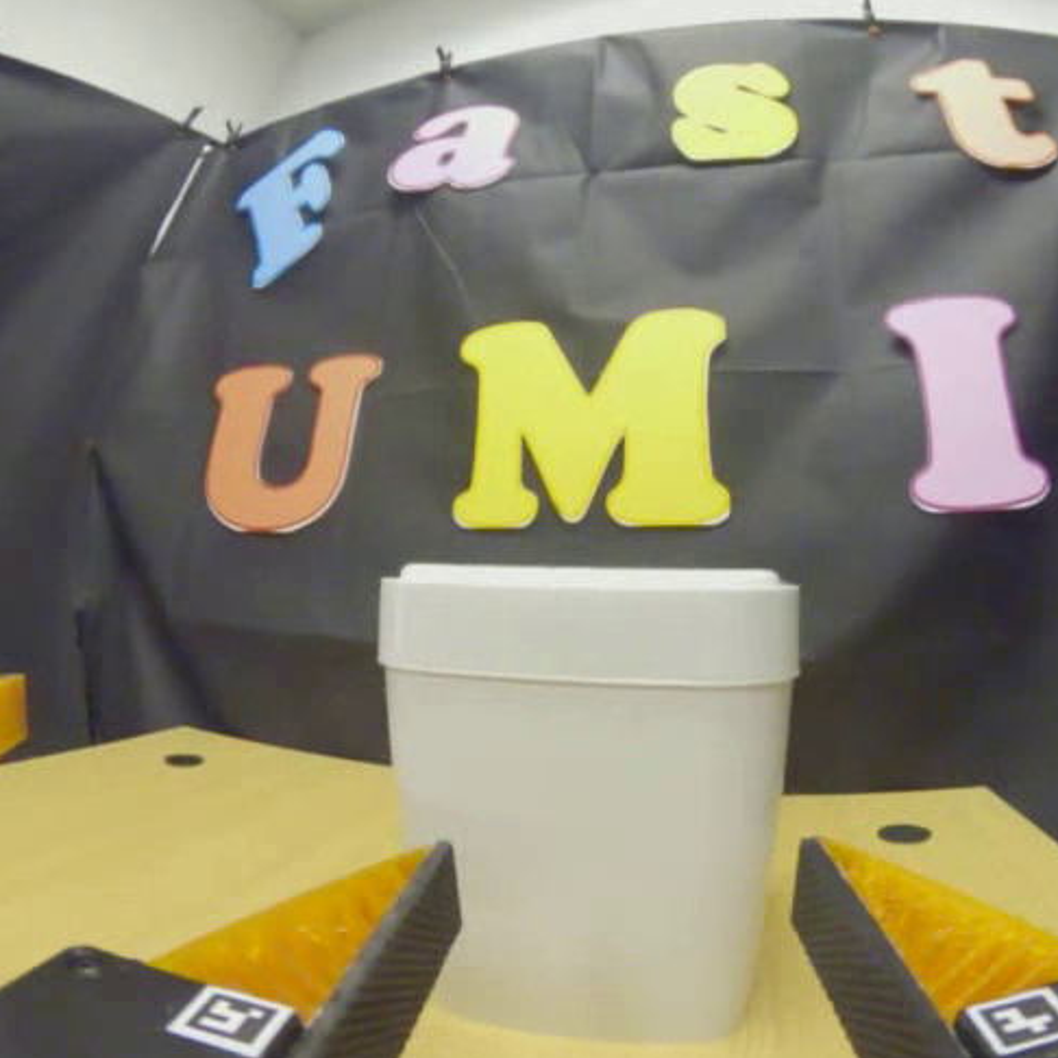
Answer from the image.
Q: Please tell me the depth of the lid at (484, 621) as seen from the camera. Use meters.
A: 0.300 m.
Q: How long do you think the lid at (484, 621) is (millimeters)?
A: It measures roughly 188 mm.
